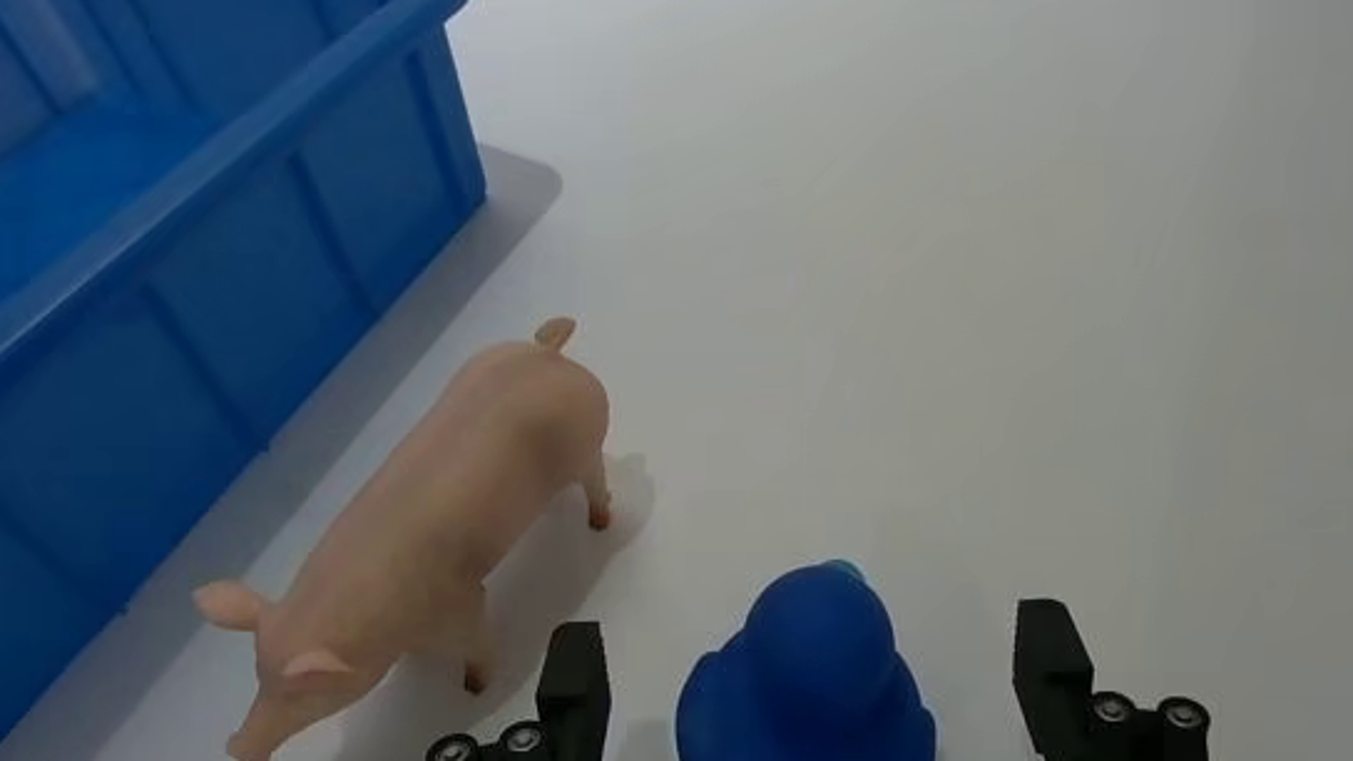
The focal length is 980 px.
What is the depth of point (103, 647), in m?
0.205
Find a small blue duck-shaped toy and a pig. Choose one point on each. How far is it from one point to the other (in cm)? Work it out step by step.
Small blue duck-shaped toy: pixel (809, 705), depth ≈ 16.4 cm
Pig: pixel (441, 528), depth ≈ 17.3 cm
Difference across the image ≈ 7.1 cm
Depth difference = 17.3 - 16.4 = 0.9 cm
Straight-line distance = √(difference across the image² + depth difference²) = √(7.1² + 0.9²) = 7.2 cm
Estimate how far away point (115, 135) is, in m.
0.322
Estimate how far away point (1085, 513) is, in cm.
22.7
